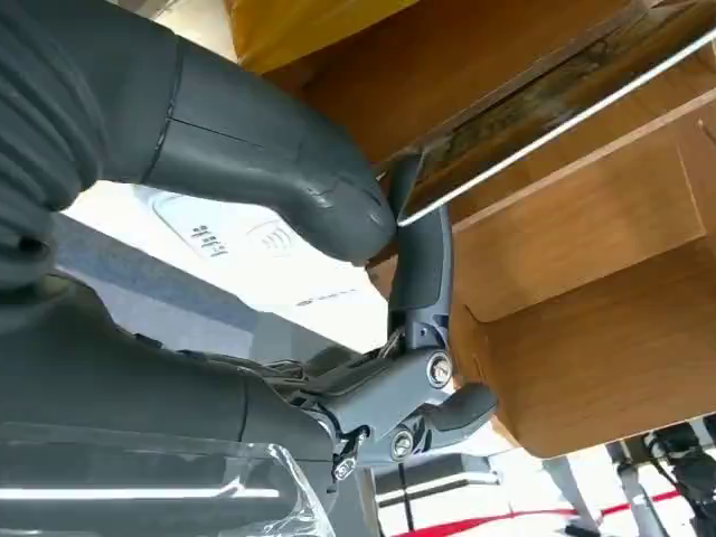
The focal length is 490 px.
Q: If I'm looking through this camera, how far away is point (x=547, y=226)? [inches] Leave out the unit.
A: 7.3
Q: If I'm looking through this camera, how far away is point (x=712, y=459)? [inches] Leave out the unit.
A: 57.0
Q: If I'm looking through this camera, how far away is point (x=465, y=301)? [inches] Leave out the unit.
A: 8.6
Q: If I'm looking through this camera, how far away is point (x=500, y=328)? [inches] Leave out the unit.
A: 8.8
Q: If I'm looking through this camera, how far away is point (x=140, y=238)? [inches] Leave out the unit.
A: 9.9
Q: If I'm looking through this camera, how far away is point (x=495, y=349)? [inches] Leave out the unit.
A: 8.7
